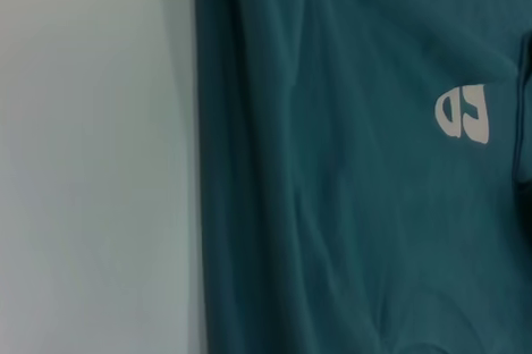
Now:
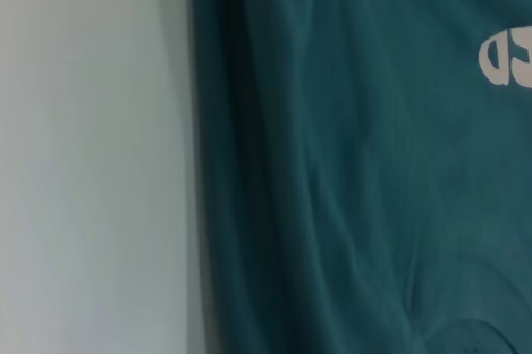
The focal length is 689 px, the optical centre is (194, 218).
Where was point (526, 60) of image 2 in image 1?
[476, 117]
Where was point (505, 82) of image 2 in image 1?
[457, 134]
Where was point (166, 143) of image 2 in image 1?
[174, 156]
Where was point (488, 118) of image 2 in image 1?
[443, 164]
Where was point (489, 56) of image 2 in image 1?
[444, 109]
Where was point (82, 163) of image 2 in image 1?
[104, 166]
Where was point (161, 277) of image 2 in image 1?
[167, 275]
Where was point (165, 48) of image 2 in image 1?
[175, 72]
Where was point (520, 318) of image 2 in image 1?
[471, 348]
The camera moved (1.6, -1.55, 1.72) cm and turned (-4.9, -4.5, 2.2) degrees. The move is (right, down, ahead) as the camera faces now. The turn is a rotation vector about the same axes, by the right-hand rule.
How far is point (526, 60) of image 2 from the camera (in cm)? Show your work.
Match in image 1: (476, 117)
Lens distortion: small
Without the rotation = (476, 117) rotated by (4.9, 4.5, -2.2) degrees = (542, 38)
Parallax in y = 38 - 60 = -22 px
Pixels from centre = 38 - 218 = -180 px
Depth = (focal length * move down - pixels from centre * move ahead) / parallax = (689 * (-1.55) - (-180) * 1.72) / (-22) = (-1067.95 - (-309.6)) / (-22) = -758.35 / (-22) = 34.5 cm
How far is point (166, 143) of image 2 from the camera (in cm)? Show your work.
Match in image 1: (174, 156)
Lens distortion: small
Without the rotation = (174, 156) rotated by (4.9, 4.5, -2.2) degrees = (225, 96)
Parallax in x = 225 - 166 = 59 px
Pixels from centre = 225 - 194 = 31 px
Depth = (focal length * move right - pixels from centre * move ahead) / parallax = (689 * 1.6 - 31 * 1.72) / 59 = (1102.4 - 53.32) / 59 = 1049.08 / 59 = 17.8 cm
